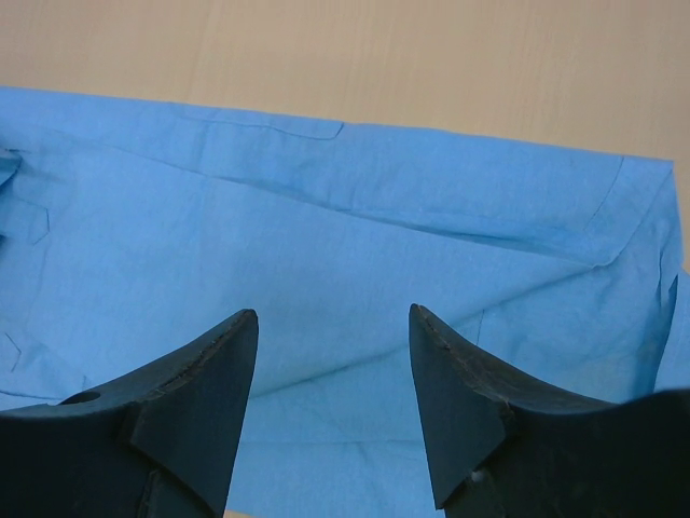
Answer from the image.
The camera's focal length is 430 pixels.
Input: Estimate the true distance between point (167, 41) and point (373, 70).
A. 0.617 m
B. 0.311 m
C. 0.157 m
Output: C
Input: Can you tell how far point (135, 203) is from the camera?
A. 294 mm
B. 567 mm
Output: A
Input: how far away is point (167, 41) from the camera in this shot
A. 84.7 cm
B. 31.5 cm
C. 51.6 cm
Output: B
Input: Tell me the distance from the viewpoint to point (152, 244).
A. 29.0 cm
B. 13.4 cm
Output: A
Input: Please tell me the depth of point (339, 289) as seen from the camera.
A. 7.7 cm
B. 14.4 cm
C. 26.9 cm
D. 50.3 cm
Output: C
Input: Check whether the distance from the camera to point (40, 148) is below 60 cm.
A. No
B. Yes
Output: B
